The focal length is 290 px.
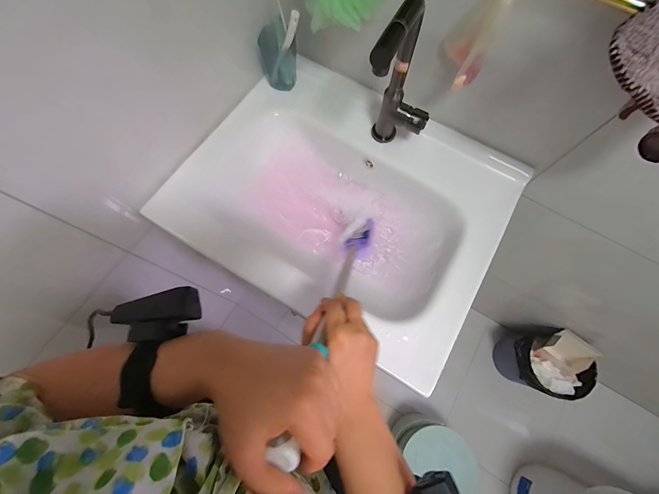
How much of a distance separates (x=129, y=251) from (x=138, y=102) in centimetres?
28.7

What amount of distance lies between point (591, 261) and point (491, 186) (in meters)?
0.783

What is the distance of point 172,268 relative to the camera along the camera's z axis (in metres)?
0.652

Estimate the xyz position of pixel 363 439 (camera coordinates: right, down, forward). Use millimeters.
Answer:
(33, 190, 283)

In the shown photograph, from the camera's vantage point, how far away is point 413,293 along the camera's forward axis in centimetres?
54.9

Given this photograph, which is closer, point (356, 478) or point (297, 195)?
point (356, 478)

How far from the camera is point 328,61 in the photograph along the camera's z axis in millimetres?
613

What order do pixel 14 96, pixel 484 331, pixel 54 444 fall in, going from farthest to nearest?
pixel 484 331, pixel 14 96, pixel 54 444

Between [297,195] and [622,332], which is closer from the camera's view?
[297,195]

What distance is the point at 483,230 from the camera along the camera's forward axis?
1.776 feet

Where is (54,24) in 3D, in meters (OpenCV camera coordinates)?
(-0.331, -0.268, 0.345)

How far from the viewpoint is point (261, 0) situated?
20.74 inches

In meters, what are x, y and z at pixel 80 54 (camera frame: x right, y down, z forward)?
(-0.340, -0.263, 0.392)

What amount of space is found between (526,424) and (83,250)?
1.819 m

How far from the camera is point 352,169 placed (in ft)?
2.156

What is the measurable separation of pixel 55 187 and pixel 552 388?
1529 mm

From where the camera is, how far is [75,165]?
46.6 centimetres

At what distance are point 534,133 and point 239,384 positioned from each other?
64.1 centimetres

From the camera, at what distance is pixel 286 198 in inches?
25.69

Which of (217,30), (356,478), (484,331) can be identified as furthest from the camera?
(484,331)

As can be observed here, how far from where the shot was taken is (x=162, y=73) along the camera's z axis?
504 mm

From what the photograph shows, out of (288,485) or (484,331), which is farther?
(484,331)

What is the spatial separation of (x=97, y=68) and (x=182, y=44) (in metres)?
0.144
